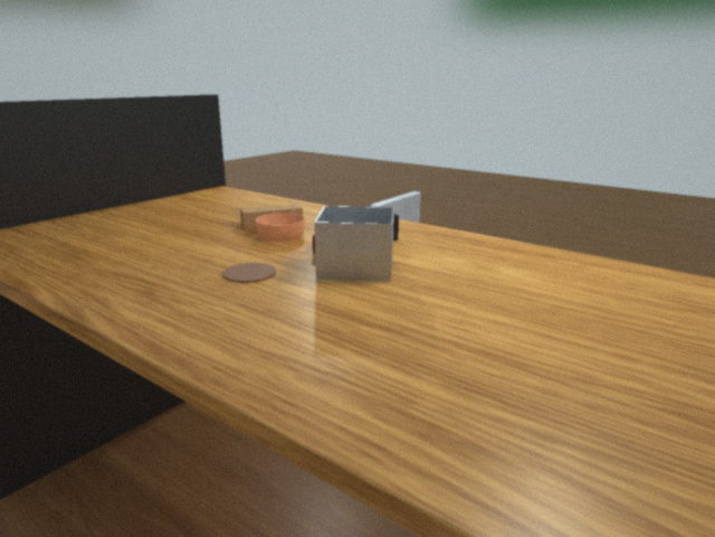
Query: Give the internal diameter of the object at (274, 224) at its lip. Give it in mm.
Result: 99
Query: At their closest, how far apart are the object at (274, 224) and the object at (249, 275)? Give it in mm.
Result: 136
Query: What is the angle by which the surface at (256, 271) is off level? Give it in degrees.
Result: 0
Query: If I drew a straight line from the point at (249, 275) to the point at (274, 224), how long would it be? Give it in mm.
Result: 293
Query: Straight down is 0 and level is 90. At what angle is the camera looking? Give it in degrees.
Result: 70
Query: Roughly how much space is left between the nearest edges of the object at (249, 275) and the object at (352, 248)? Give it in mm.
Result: 72
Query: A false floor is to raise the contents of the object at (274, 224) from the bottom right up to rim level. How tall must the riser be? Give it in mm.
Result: 34
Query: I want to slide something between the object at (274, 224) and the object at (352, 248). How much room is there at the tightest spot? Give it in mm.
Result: 127
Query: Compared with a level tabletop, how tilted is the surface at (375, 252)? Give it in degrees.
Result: 90
